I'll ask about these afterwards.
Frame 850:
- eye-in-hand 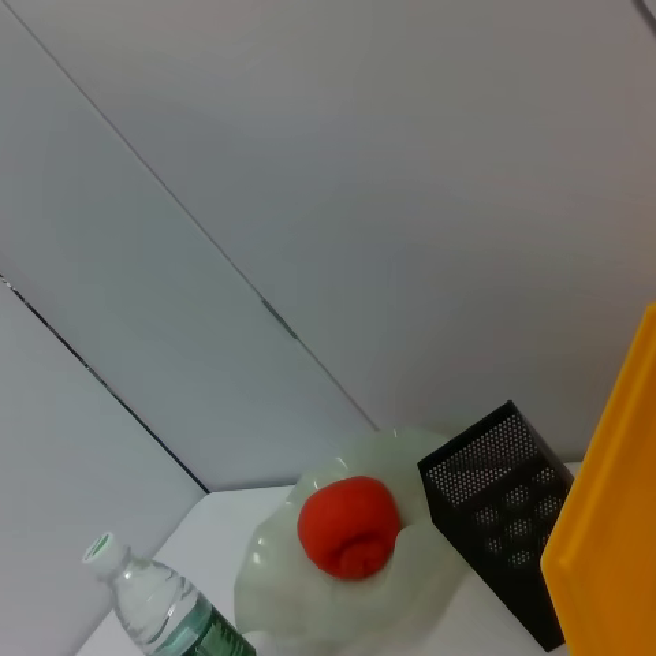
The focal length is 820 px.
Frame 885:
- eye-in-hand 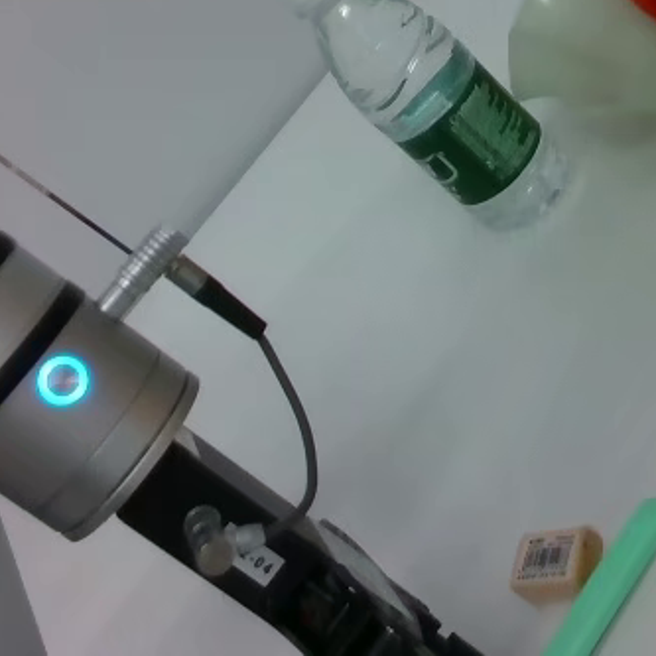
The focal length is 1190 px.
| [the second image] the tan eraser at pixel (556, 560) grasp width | 3.3 centimeters |
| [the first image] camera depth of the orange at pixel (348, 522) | 66.6 centimeters |
